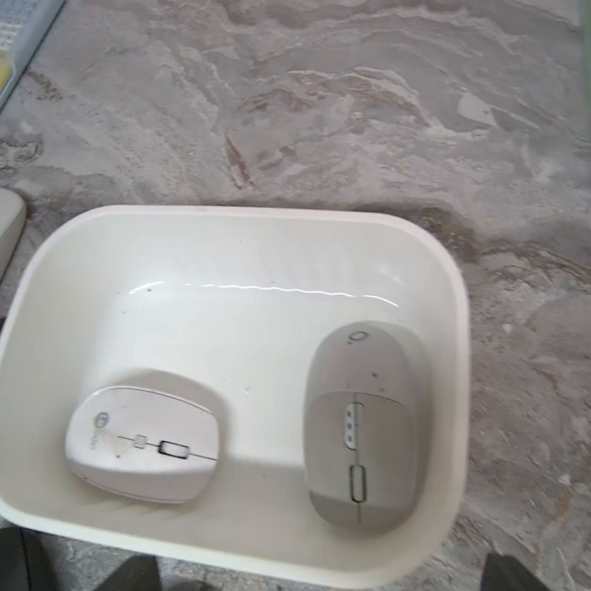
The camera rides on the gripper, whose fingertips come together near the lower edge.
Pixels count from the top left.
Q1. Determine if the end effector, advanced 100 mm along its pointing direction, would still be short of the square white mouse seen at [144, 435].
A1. yes

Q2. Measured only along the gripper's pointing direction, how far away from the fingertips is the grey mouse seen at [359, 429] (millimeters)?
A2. ~104 mm

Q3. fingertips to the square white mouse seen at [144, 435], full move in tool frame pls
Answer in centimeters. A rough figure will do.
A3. left: 11 cm, then down: 6 cm, then forward: 12 cm

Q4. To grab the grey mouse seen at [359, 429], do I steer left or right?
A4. right

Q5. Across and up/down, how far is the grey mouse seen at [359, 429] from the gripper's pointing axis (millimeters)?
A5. right: 17 mm, then down: 38 mm

